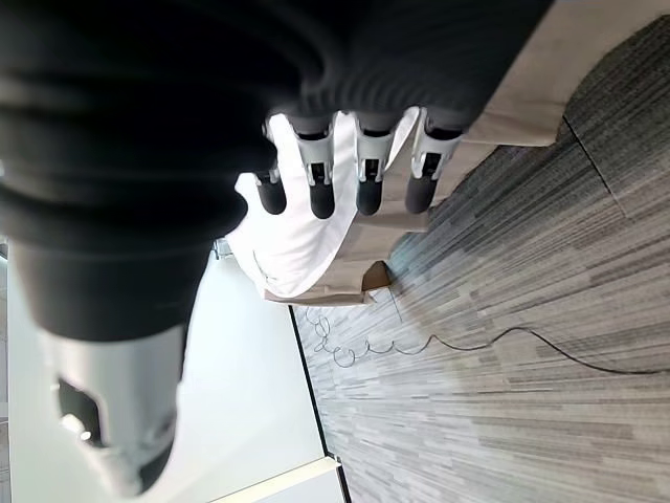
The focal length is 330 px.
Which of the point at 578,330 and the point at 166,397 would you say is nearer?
the point at 166,397

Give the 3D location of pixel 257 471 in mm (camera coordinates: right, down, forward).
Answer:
(-440, 1434, 2346)

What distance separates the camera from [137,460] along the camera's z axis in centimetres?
7.6

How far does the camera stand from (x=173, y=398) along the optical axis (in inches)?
3.10

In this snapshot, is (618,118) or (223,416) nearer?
(618,118)

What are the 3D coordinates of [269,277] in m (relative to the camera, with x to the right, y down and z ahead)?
(-0.119, 0.023, 0.790)

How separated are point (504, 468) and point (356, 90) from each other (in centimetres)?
112.1

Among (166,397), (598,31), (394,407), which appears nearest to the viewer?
(166,397)

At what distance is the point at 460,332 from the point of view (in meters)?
0.96

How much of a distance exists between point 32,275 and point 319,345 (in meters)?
2.22

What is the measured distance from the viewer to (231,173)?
2.53 inches

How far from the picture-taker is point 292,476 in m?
2.29

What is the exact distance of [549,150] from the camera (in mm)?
644

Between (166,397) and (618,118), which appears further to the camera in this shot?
(618,118)

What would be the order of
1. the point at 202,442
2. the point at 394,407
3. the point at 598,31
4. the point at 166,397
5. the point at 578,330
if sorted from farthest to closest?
the point at 202,442
the point at 394,407
the point at 578,330
the point at 598,31
the point at 166,397

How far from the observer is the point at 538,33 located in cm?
31.5

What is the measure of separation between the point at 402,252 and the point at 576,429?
65.3cm

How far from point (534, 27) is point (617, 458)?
2.852ft

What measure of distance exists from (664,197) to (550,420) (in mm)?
513

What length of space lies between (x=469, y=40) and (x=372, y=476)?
206.4 centimetres

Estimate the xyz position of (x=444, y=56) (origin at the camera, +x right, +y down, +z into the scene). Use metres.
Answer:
(0.026, -0.044, 0.069)

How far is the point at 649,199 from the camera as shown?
1.701 feet

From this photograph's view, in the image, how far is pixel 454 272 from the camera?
93.9cm
